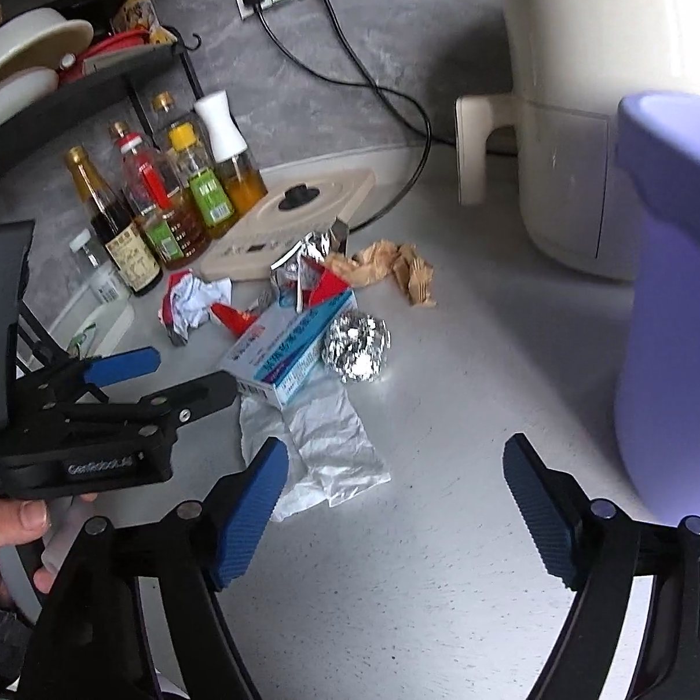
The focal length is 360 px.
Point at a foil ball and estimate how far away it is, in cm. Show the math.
Location: (356, 343)
Edges: (342, 380), (368, 315)
Size in the image = √((368 - 342)² + (380 - 315)²) = 70 px
True size ≈ 4.4 cm
Distance from the camera = focal length · true size / size in the image = 360 · 4.4 / 70 = 22.6 cm
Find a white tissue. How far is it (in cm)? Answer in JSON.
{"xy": [334, 458], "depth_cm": 19.4}
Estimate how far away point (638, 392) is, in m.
0.129
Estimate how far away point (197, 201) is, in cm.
42.6
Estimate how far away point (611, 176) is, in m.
0.182
